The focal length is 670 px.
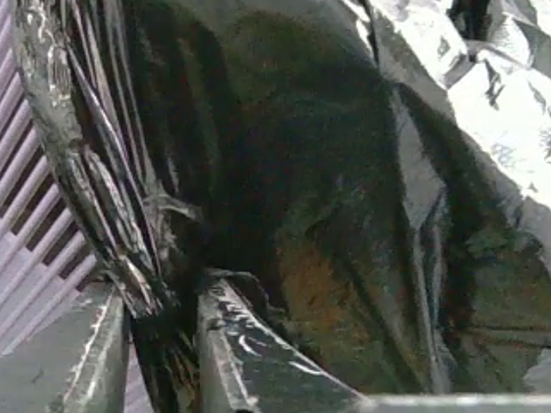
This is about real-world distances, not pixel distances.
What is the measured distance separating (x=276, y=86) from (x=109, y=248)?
46mm

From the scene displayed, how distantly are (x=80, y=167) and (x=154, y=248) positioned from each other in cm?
2.2

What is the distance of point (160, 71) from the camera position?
0.408 ft

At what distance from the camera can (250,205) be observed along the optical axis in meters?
0.14

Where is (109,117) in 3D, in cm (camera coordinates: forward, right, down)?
(12.7, -3.2, -1.7)

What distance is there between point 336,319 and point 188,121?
52 millimetres

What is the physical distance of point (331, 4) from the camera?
12.3 centimetres

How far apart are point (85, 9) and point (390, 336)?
89mm

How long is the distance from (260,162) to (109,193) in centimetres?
3.1

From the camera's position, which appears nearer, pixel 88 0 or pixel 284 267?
pixel 88 0

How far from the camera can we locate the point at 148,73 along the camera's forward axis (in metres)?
0.12

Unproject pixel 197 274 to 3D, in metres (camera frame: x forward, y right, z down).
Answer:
(0.138, -0.016, 0.014)

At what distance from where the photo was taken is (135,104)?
12.6cm

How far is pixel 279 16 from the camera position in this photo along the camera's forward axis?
12.3 cm

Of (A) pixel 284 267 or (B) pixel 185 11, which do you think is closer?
(B) pixel 185 11

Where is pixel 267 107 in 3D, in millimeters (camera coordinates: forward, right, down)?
(129, -2, -19)

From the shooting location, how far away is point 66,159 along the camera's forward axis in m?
0.13

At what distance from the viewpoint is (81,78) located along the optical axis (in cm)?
12.5

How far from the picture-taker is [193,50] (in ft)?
0.41
